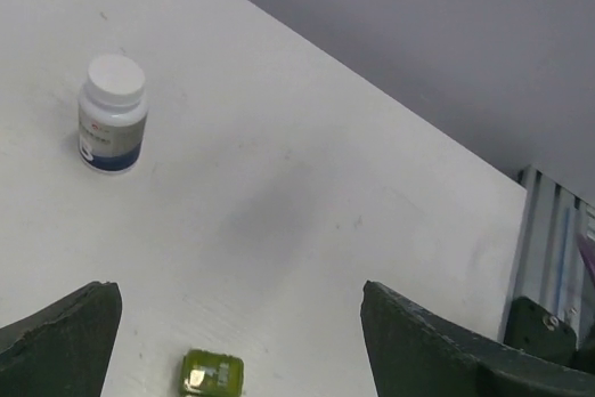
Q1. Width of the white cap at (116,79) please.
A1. Approximately 3.8 centimeters.

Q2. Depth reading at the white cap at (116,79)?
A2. Approximately 30.7 centimeters.

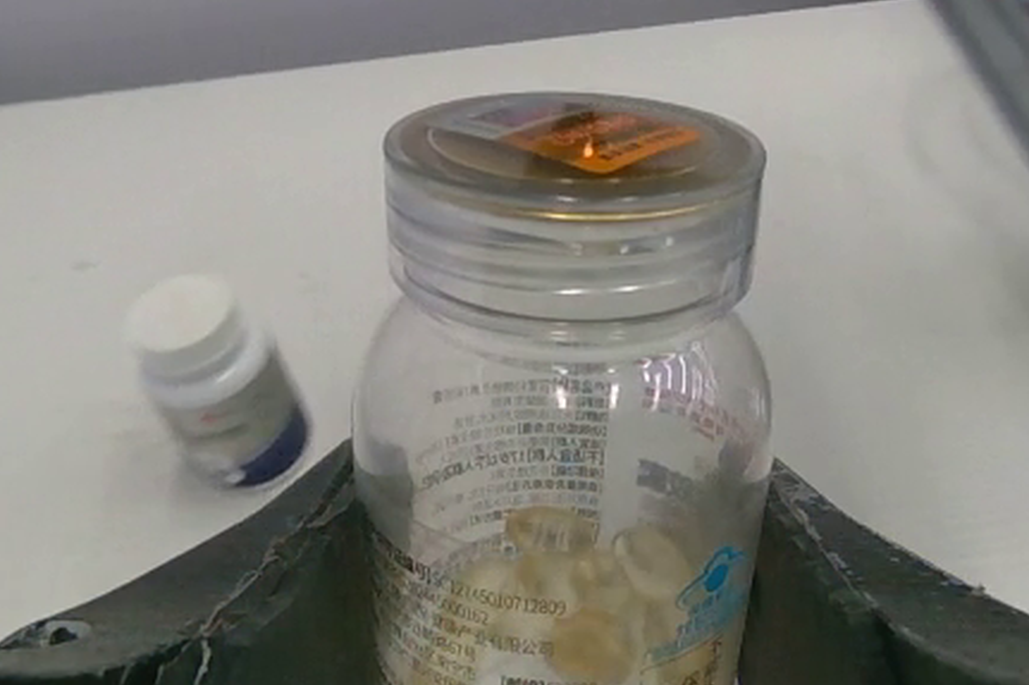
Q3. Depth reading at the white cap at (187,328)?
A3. Approximately 33.4 centimeters.

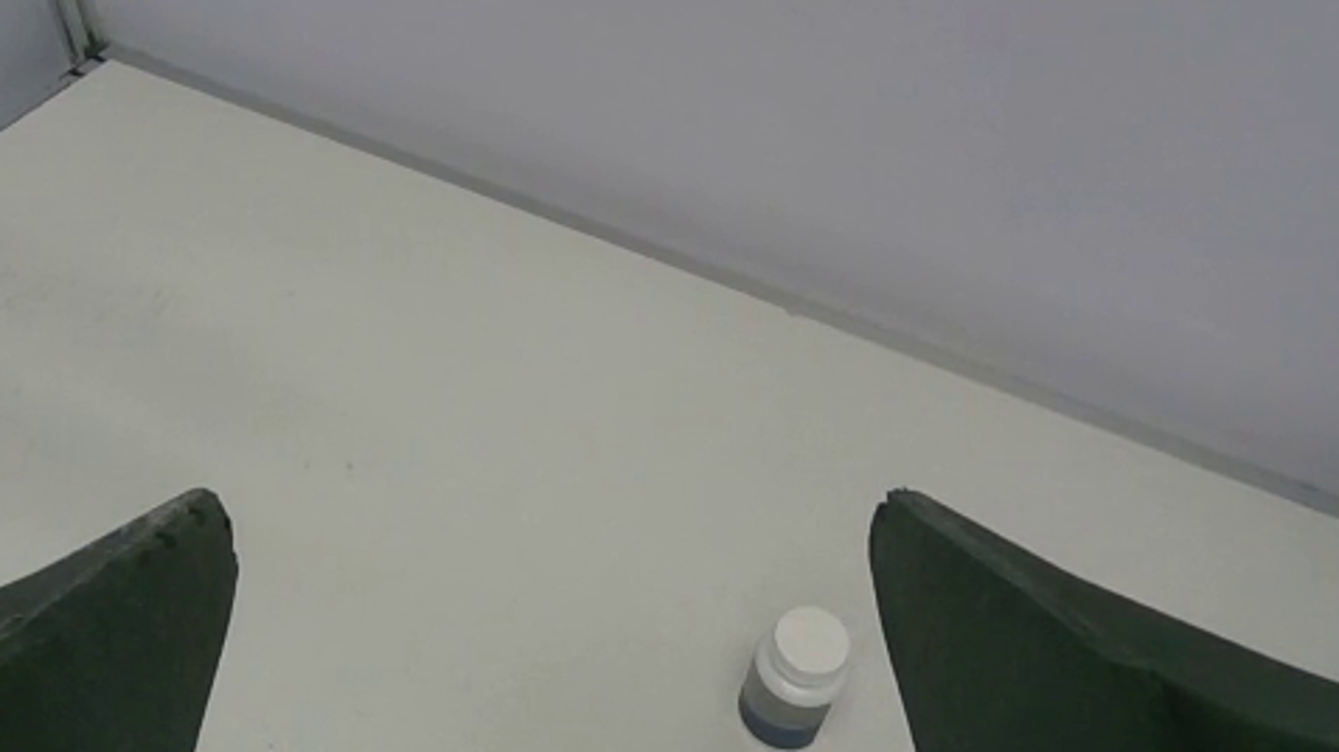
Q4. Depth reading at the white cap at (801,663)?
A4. Approximately 55.2 centimeters.

